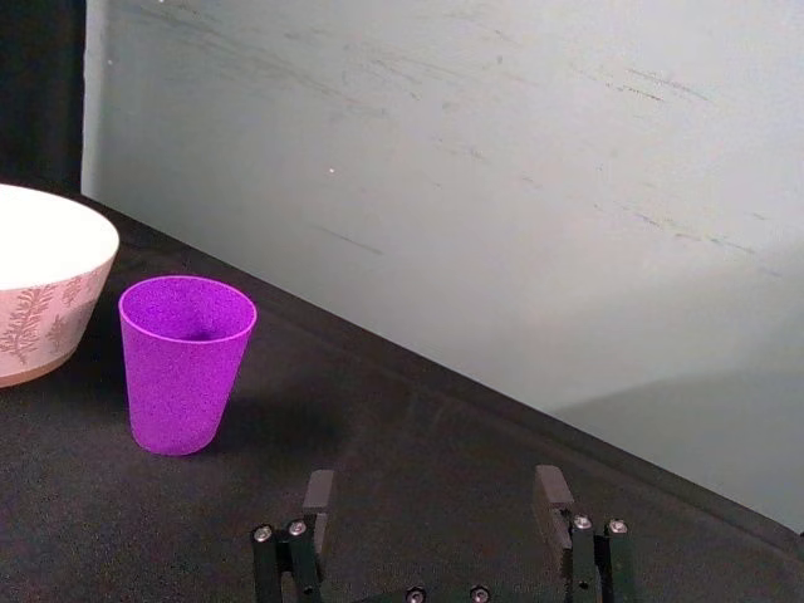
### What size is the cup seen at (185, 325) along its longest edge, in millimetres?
Looks like 97 millimetres.

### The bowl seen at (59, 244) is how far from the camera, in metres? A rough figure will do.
Around 0.33 metres.

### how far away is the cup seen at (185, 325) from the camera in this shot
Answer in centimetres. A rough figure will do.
About 29 centimetres.

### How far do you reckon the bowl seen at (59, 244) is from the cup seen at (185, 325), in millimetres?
Best guess: 116 millimetres.

